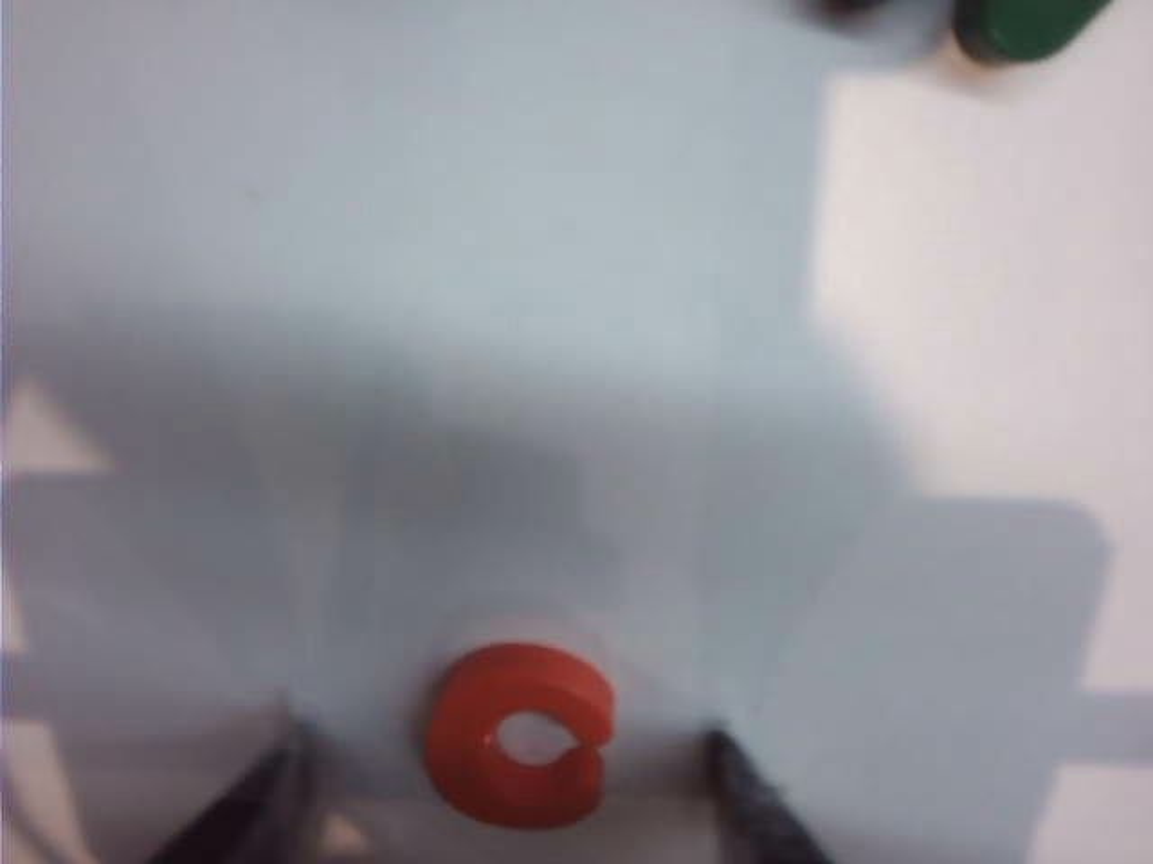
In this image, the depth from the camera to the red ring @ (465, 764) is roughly 3.7 inches.
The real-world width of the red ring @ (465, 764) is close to 0.8 inches.
